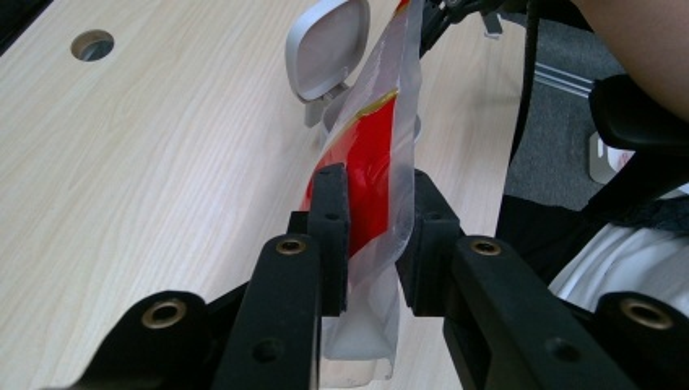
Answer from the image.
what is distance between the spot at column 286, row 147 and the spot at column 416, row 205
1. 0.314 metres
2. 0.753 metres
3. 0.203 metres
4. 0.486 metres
1
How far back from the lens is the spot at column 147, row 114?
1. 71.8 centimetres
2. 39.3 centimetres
2
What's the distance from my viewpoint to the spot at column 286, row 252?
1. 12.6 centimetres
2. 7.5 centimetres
2
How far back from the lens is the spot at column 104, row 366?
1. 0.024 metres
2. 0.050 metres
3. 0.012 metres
2
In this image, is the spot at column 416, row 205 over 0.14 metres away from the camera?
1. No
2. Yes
1
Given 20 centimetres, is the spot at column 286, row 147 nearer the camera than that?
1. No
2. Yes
1
